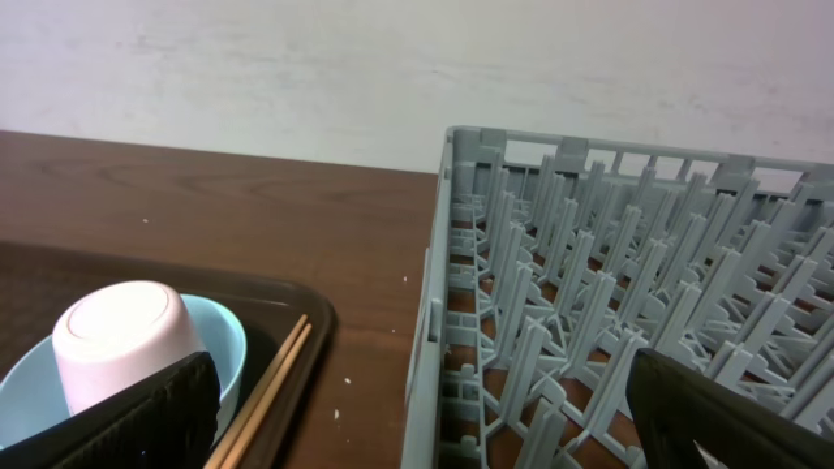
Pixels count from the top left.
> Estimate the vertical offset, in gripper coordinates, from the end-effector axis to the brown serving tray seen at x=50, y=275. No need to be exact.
down 11 centimeters
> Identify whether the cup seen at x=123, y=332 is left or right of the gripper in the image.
left
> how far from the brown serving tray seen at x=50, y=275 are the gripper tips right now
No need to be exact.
42 centimeters
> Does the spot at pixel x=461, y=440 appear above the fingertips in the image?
no
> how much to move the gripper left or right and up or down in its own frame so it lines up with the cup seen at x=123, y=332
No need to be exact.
left 14 centimeters, then down 6 centimeters
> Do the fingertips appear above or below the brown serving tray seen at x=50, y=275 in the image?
below
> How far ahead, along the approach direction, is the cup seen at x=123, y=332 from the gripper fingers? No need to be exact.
9 centimeters
